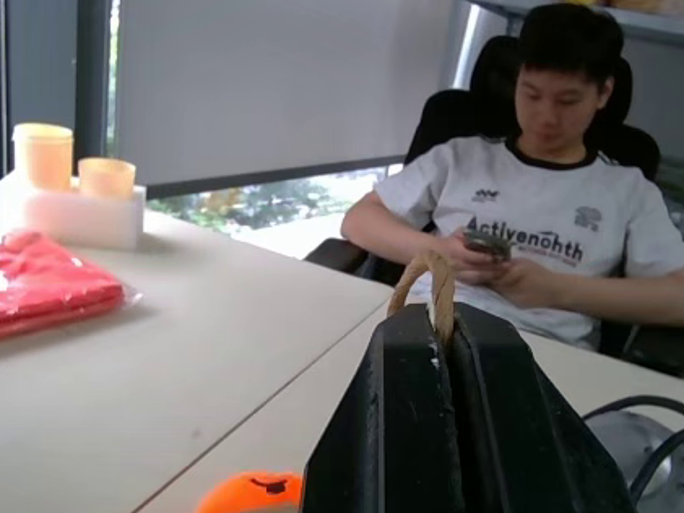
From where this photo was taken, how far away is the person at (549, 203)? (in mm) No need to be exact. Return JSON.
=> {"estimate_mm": 1090}
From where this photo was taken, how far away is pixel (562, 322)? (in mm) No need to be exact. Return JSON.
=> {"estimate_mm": 1026}
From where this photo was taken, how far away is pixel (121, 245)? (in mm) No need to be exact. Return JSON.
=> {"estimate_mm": 719}
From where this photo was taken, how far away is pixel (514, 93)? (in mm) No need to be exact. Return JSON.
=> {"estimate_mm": 1192}
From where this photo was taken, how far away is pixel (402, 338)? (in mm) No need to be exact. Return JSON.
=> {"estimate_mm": 81}
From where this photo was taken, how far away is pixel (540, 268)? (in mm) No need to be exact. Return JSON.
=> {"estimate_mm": 1022}
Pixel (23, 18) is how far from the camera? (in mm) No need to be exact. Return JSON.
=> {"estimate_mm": 1040}
